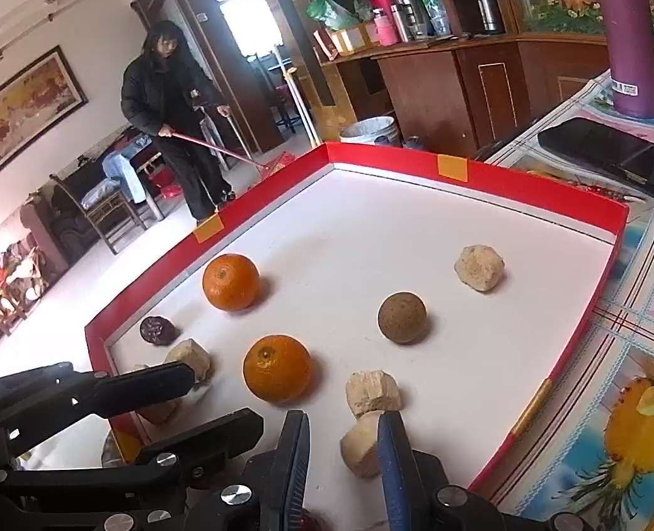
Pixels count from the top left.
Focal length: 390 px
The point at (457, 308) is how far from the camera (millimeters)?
183mm
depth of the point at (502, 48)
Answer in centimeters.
113.6cm
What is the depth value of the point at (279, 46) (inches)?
84.0in
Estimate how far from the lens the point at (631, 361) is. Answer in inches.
5.1in
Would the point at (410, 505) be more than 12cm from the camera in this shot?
nope
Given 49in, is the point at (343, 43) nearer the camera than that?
nope
